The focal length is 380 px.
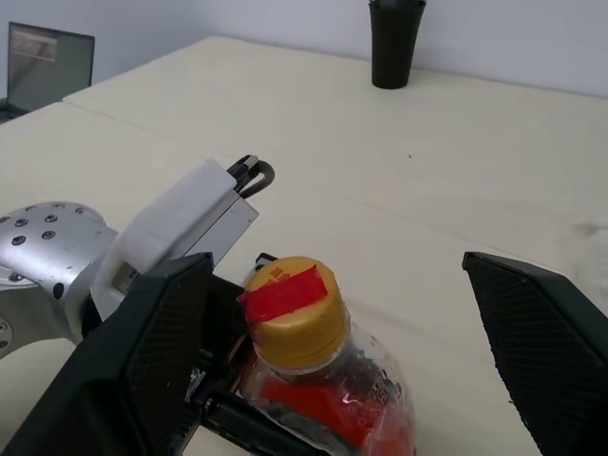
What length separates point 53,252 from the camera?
0.586ft

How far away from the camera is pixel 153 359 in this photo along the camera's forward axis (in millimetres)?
66

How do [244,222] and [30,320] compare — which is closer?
[244,222]

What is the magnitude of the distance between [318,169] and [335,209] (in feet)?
0.249

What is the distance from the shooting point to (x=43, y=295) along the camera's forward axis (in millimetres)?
172

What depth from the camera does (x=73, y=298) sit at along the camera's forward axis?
171 mm

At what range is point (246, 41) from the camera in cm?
81.6

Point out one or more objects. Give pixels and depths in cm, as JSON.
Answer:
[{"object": "drink", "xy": [333, 405], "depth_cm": 11.8}, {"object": "yellow cap", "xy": [293, 311], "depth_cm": 10.1}]

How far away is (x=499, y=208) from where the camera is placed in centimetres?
37.8

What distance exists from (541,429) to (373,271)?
25.4 centimetres

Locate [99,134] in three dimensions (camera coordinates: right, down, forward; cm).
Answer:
(-29.2, -13.8, 54.0)

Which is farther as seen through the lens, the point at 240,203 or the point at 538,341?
the point at 240,203

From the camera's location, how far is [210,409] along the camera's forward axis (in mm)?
132

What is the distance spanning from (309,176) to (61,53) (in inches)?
37.27

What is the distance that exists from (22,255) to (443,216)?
34.1 cm

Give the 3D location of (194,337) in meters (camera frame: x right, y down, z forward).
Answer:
(-0.025, 0.025, 0.087)

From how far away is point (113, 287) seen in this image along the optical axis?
5.15 inches

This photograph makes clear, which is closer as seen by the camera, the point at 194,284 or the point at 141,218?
the point at 194,284
